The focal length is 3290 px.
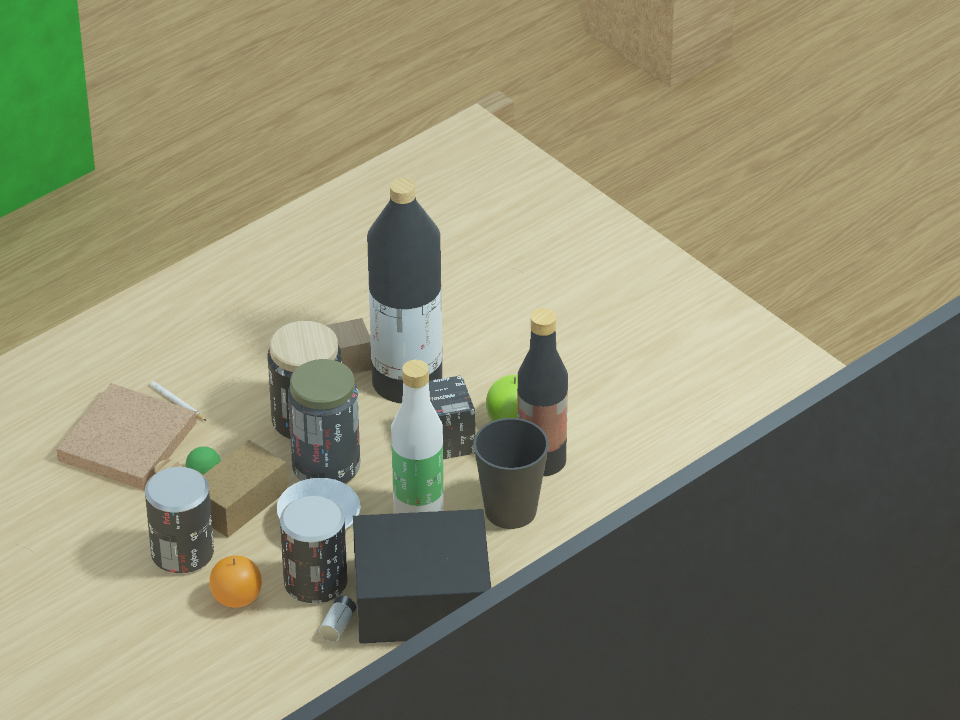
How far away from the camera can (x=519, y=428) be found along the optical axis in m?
3.88

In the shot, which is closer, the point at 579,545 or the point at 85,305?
the point at 579,545

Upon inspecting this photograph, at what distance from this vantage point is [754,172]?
573.8 cm

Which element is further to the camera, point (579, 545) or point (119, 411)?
point (119, 411)

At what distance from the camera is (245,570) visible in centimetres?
377.1

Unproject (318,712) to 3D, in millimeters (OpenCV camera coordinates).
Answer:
(-156, 341, 3184)

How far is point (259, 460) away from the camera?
391.1 centimetres

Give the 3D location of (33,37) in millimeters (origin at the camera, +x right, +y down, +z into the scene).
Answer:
(-743, -537, 5476)

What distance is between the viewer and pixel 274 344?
394.5 cm

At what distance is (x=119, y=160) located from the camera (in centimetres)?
576.9

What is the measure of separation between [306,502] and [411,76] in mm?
2278

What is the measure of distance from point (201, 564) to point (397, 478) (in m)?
0.25

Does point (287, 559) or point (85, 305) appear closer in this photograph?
point (287, 559)

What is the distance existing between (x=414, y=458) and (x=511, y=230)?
0.57m

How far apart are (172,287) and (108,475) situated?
35.5 cm

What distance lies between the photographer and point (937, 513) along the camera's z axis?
12.561ft

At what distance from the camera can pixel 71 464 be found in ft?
13.04
